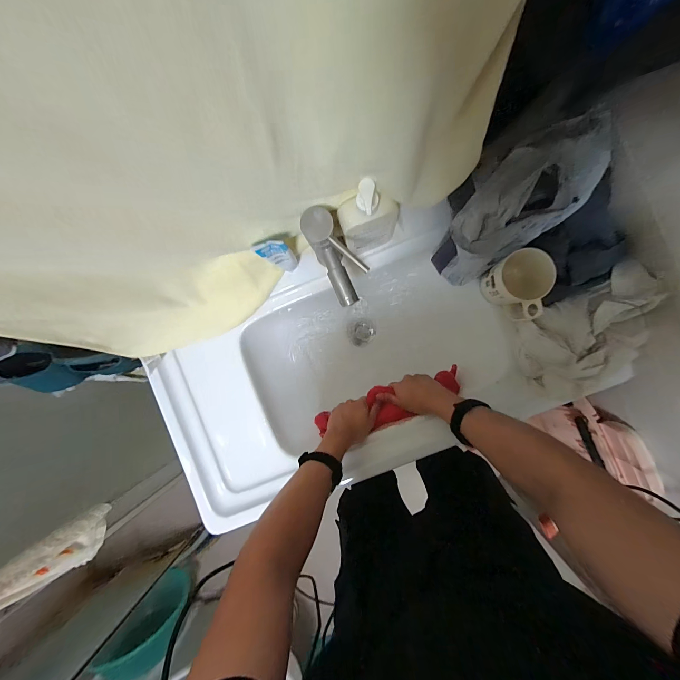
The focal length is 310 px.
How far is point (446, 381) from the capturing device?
0.612 meters

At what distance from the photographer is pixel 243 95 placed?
0.648 feet

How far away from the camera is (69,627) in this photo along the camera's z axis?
123.3cm

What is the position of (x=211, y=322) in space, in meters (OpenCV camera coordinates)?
(-0.252, -0.034, 0.613)

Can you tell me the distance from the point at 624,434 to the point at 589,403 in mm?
84

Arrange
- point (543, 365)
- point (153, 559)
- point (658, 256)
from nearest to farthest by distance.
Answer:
point (658, 256) → point (543, 365) → point (153, 559)

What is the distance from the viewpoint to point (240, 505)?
0.612 m

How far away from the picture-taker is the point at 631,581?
0.719 feet

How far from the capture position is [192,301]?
0.558 meters

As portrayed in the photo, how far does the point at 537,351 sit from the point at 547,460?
256 mm

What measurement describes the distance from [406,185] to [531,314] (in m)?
0.298

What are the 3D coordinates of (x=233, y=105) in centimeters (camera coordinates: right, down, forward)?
(-7.0, -15.4, 20.0)

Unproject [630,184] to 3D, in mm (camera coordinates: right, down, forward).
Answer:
(391, -209, 402)

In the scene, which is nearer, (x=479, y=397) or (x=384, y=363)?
(x=479, y=397)

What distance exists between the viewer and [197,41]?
6.08 inches

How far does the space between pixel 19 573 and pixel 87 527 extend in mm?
110

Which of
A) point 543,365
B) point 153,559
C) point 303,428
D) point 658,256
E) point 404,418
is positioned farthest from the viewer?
point 153,559

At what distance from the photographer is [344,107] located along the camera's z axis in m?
0.233

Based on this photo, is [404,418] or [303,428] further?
[303,428]

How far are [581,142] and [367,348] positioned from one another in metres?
0.491

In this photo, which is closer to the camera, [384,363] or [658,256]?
[658,256]

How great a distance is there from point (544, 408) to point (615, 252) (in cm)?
26.1

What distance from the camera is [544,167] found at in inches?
15.63
